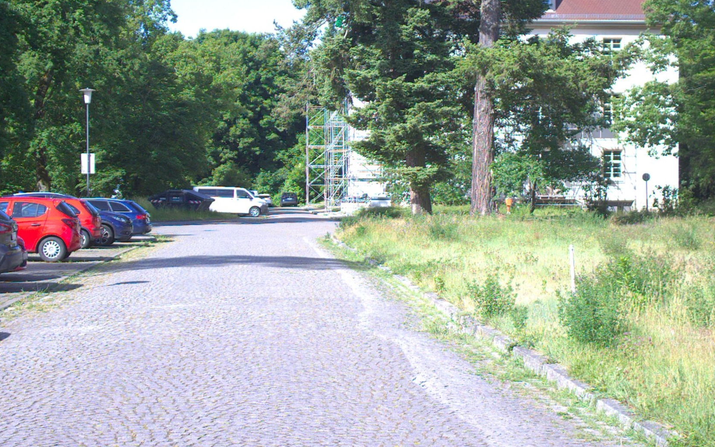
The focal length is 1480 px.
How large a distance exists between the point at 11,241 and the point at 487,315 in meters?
9.23

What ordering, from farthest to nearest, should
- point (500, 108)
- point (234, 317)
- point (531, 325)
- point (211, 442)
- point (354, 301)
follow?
1. point (500, 108)
2. point (354, 301)
3. point (234, 317)
4. point (531, 325)
5. point (211, 442)

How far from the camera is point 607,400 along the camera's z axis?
10.8 metres

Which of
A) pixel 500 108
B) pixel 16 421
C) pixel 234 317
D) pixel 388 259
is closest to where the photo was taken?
pixel 16 421

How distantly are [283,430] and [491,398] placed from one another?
7.93 ft

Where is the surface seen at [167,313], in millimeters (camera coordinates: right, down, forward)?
(-2438, 1139, 18948)

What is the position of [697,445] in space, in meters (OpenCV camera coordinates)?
(1.97, 1.28, 8.62)

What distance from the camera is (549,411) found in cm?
1098

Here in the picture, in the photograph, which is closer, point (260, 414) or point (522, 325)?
point (260, 414)

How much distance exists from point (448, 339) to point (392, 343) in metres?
0.99

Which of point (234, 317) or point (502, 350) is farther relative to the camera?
point (234, 317)

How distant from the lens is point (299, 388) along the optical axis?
37.6ft

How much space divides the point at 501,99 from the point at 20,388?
45547mm

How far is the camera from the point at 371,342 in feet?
50.4

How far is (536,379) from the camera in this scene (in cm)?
1283

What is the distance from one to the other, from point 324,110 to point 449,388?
157 feet

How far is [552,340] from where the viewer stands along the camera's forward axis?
14136 millimetres

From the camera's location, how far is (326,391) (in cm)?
1140

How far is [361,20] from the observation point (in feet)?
185

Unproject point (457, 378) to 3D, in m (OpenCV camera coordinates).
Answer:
(0.84, 1.29, 12.45)

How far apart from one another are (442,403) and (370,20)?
147 ft

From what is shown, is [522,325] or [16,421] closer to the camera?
[16,421]

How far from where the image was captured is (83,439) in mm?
9133
